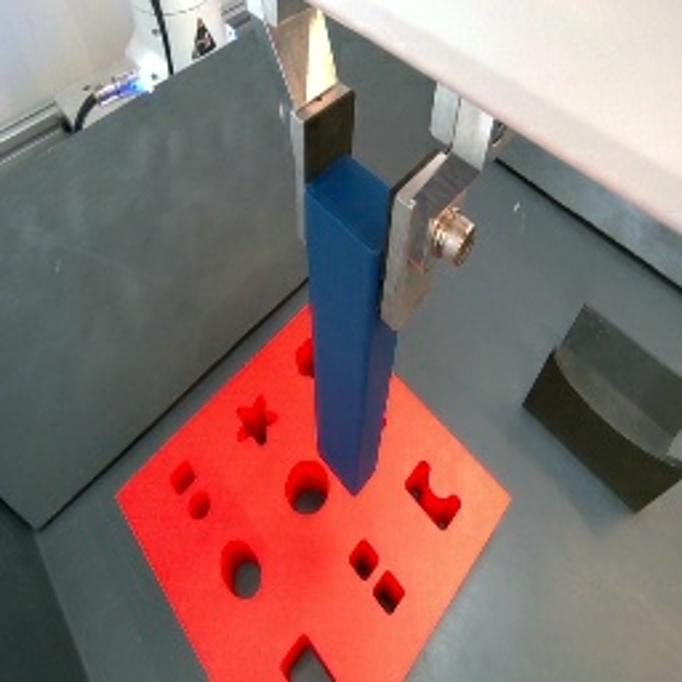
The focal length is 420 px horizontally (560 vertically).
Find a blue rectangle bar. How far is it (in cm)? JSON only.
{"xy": [347, 206], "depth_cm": 13.7}
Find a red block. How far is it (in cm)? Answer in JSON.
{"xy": [363, 582], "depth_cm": 30.6}
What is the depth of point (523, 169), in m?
0.579
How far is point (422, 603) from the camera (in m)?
0.299
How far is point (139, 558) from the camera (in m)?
0.363
